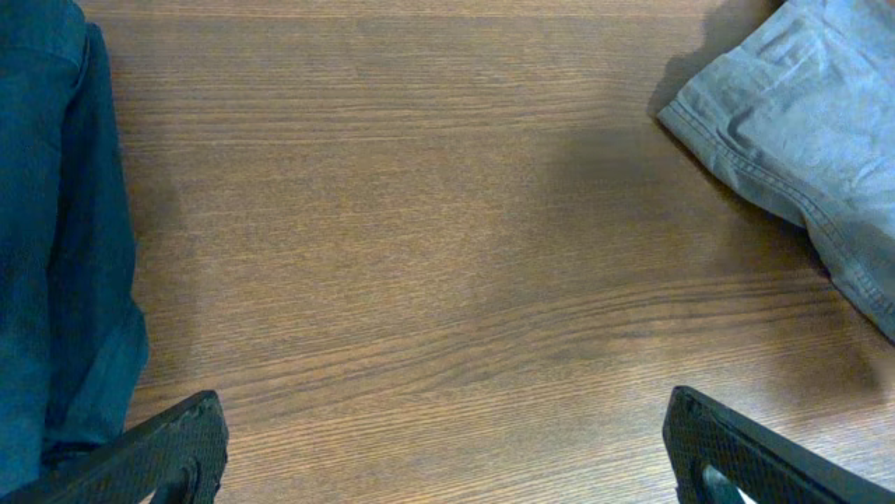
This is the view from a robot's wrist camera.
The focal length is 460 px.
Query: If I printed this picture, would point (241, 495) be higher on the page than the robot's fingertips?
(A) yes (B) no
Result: B
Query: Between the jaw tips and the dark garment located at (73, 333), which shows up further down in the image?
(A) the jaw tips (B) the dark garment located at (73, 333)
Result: A
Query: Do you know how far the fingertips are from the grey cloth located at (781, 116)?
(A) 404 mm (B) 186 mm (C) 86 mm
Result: A
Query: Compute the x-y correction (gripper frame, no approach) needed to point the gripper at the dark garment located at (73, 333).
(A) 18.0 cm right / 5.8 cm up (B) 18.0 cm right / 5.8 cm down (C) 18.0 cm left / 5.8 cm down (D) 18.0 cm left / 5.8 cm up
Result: C
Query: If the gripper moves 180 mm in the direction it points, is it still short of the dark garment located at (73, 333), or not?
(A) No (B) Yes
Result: A
